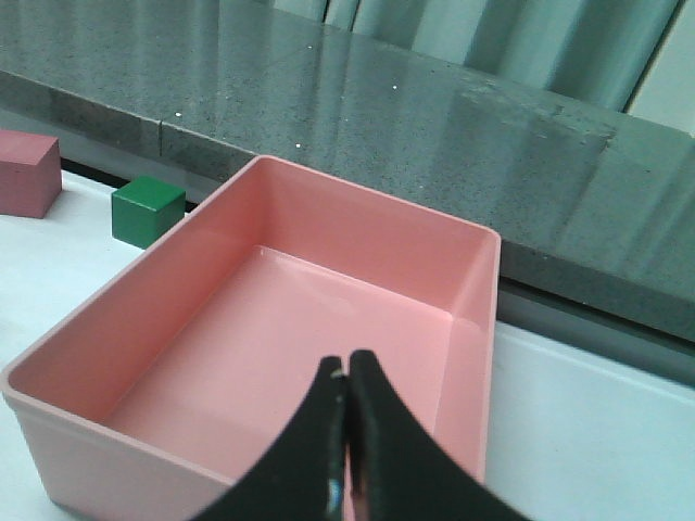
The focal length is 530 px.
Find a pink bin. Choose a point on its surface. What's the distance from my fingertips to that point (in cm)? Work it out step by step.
Where the fingertips would meet: at (354, 393), depth: about 11.7 cm
Pink bin: at (153, 396), depth: about 37.1 cm
Ahead = object depth - fingertip depth = 37.1 - 11.7 = 25.4 cm
Right of the fingertips: about -13.8 cm
Down from the fingertips: about 7.0 cm
Distance = sqrt(ahead^2 + right^2 + down^2) = sqrt(25.4^2 + (-13.8)^2 + 7.0^2) = 29.7 cm
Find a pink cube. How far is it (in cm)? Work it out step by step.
Position in the image: (29, 156)
Edges: (30, 134), (30, 216)
Size in the image = 216 - 134 = 82 px
Actual size: about 8.2 cm
Depth = focal length * actual size / size in the image = 530 * 8.2 / 82 = 53.0 cm
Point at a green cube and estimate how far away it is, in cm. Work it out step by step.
Position in the image: (148, 205)
Edges: (134, 245), (156, 179)
Size in the image = sqrt((156 - 134)^2 + (245 - 179)^2) = 70 px
Actual size: about 6.7 cm
Depth = focal length * actual size / size in the image = 530 * 6.7 / 70 = 50.7 cm
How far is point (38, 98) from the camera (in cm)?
54.4
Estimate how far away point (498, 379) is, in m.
0.469
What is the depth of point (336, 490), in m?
0.067
